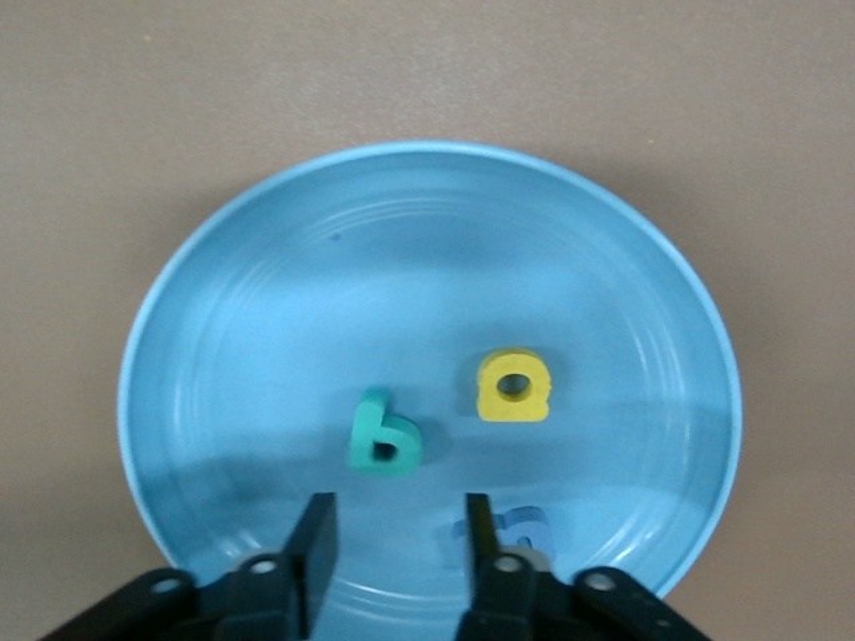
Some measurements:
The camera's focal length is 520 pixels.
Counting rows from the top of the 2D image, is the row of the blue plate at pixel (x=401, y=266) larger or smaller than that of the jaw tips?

smaller

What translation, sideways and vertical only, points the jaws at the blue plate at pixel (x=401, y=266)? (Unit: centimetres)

right by 0.1 cm, up by 8.1 cm

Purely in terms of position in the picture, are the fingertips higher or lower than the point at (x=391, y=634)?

higher

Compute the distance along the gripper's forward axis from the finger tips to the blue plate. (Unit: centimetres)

1.1 cm

